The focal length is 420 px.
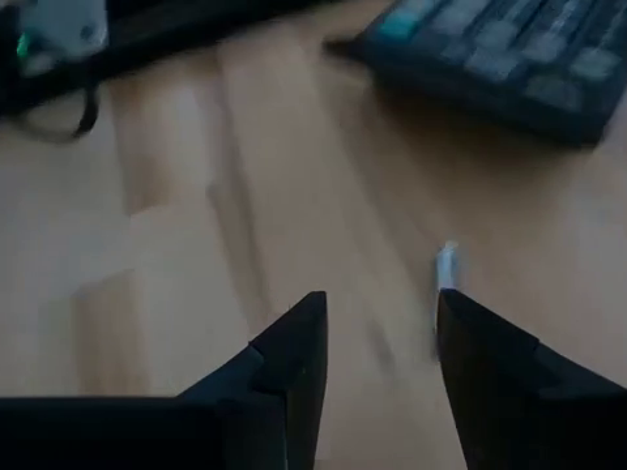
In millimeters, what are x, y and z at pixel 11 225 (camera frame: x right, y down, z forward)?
(-152, -5, 221)

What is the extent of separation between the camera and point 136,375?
0.172 m

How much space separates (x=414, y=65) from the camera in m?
0.177

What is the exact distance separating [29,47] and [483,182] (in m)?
0.259

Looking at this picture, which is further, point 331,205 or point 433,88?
point 331,205

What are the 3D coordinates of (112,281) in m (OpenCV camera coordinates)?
(-0.090, 0.021, 0.195)

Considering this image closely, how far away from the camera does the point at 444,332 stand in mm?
93

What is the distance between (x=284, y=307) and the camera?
175mm

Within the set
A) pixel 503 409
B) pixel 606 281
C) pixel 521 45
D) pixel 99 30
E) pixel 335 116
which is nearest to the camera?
pixel 503 409

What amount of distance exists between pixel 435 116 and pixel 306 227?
3.35 inches

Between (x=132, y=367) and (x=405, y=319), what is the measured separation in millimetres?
111

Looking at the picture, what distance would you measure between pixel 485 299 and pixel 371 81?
5.07 inches

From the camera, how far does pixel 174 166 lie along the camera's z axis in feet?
0.723

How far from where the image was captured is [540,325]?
0.503 ft

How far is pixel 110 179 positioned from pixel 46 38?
0.325 ft

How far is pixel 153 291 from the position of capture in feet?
0.618

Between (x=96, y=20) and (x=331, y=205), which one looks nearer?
(x=331, y=205)

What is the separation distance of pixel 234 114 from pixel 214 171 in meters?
0.038

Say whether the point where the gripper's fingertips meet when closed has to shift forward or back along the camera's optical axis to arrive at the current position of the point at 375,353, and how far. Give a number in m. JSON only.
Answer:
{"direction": "forward", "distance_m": 0.051}

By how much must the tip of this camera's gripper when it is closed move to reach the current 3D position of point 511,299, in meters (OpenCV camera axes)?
(0.060, 0.006, 0.051)

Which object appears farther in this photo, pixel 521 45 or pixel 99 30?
pixel 99 30

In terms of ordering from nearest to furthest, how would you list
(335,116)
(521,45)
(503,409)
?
(503,409)
(521,45)
(335,116)

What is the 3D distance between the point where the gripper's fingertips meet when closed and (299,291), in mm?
72

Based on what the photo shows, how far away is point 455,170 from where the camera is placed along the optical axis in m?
0.191

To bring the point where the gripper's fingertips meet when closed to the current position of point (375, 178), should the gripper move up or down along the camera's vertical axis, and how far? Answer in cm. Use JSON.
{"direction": "up", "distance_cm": 4.5}

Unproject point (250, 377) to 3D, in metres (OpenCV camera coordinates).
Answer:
(-0.009, 0.021, 0.064)

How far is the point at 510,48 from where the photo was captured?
7.10 inches
